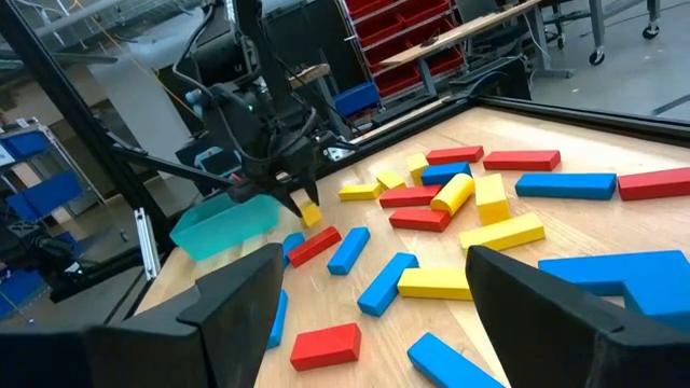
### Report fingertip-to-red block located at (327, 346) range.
0.226 m

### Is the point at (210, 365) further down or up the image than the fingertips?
down

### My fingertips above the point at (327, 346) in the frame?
yes

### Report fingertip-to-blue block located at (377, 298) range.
0.238 m

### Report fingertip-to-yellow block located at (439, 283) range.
0.225 m

